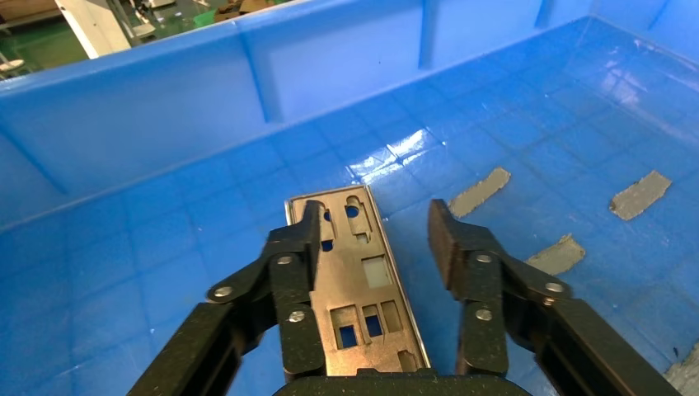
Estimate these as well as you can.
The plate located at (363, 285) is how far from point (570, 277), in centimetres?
10.0 centimetres.
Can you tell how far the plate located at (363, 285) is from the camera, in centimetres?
16.8 centimetres.
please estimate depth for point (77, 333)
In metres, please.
0.162 metres.
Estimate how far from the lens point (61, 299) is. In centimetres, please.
17.2 centimetres.
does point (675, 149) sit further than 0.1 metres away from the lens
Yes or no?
Yes.
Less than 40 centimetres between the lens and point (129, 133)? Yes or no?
Yes.
